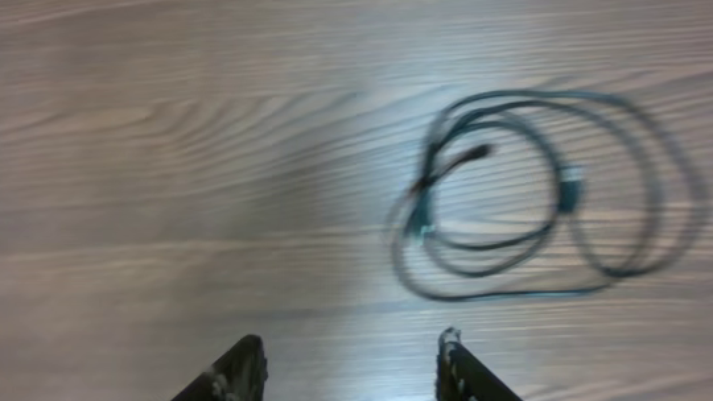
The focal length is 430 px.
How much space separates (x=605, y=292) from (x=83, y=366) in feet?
1.608

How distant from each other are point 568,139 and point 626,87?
68 mm

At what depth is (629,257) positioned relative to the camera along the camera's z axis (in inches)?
15.26

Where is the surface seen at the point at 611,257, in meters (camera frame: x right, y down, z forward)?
(0.234, 0.053, 0.388)

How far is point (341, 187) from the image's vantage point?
0.386m

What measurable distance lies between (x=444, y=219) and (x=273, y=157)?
0.163 metres

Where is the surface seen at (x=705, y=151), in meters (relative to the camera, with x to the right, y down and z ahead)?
(0.315, -0.045, 0.382)

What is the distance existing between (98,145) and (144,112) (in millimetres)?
52

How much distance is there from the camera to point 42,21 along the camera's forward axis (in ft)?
1.248

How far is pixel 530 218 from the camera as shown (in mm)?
386

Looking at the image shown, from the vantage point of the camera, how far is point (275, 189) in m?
0.386

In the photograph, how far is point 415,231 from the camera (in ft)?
1.272

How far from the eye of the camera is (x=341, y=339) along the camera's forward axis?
39.4 centimetres

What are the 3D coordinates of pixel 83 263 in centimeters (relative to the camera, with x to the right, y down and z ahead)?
(-25.0, 5.8, 39.1)

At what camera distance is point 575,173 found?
0.384 metres

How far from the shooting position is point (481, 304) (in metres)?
0.391

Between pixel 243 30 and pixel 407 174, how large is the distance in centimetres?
19.2

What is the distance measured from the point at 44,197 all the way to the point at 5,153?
0.169ft
